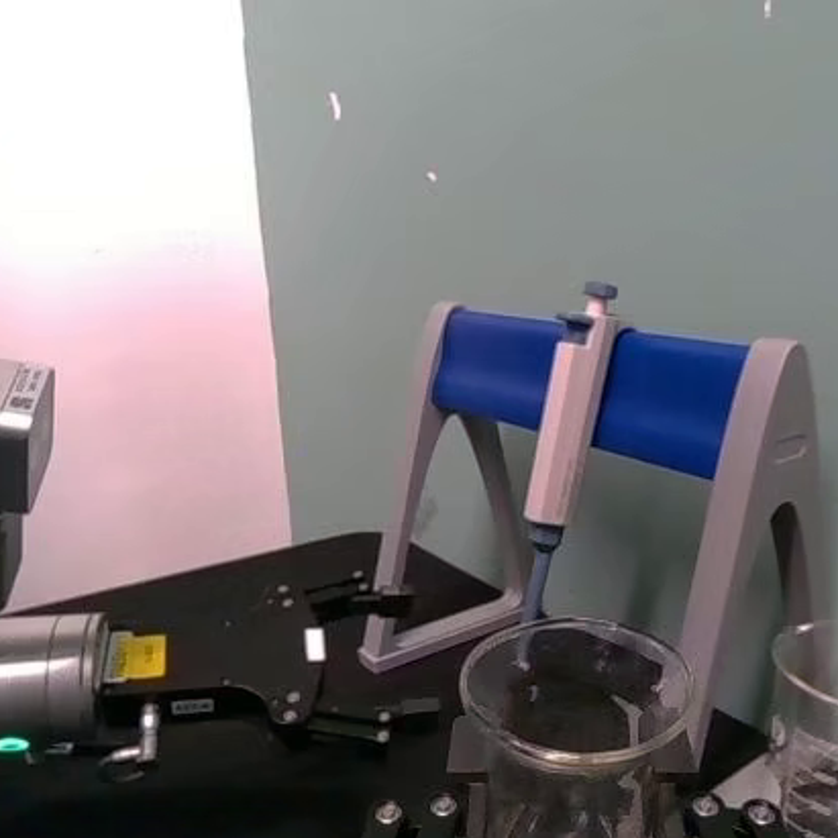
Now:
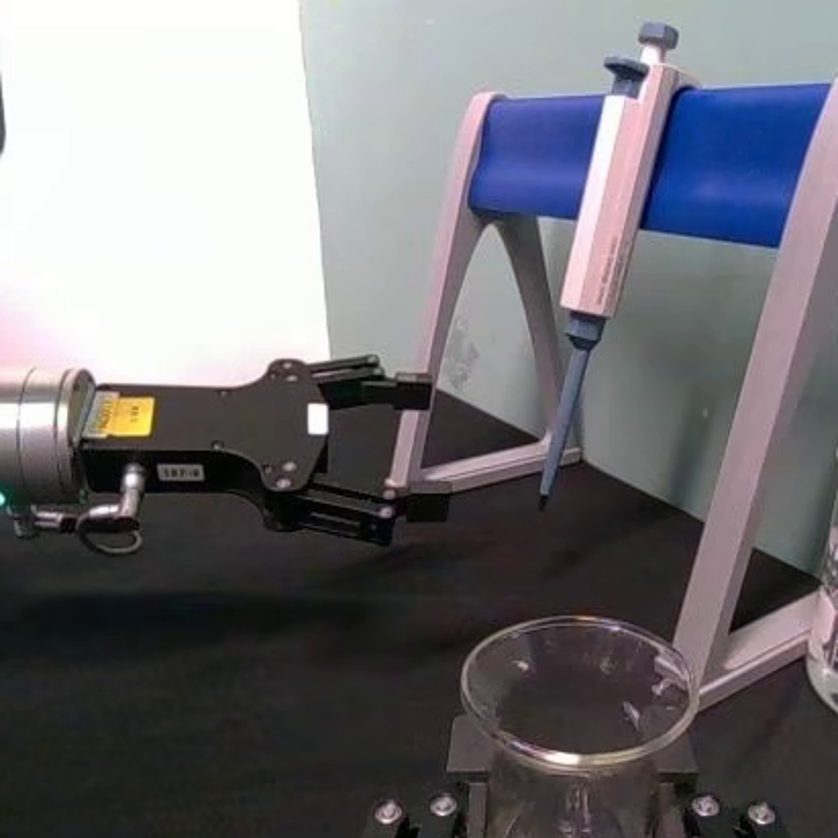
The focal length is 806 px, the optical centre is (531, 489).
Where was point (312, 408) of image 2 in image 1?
[310, 634]
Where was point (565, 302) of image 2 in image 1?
[529, 513]
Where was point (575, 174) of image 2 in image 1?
[532, 390]
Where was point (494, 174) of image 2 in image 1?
[456, 377]
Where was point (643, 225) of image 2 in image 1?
[594, 444]
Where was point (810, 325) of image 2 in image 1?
[743, 550]
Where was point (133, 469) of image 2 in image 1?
[150, 709]
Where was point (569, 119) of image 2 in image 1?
[523, 339]
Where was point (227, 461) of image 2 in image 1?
[235, 694]
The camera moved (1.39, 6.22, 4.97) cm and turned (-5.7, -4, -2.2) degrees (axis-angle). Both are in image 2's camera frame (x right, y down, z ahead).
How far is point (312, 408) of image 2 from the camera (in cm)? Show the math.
Same point in image 1: (310, 634)
Lens distortion: small
Corrected for the turn = (310, 634) rotated by (5.7, 4, 2.2) degrees = (368, 543)
Parallax in y = 543 - 408 = 135 px
Pixels from centre = 543 - 489 = 54 px
Depth = (focal length · move down - pixels from centre · move ahead) / parallax = (806 · 6.22 - 54 · 4.97) / 135 = (5013.32 - 268.38) / 135 = 4744.94 / 135 = 35.1 cm
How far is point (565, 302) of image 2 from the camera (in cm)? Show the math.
Same point in image 1: (529, 513)
Lens distortion: small
Corrected for the turn = (529, 513) rotated by (5.7, 4, 2.2) degrees = (586, 434)
Parallax in y = 434 - 302 = 132 px
Pixels from centre = 434 - 489 = -55 px
Depth = (focal length · move down - pixels from centre · move ahead) / parallax = (806 · 6.22 - (-55) · 4.97) / 132 = (5013.32 - (-273.35)) / 132 = 5286.67 / 132 = 40.1 cm
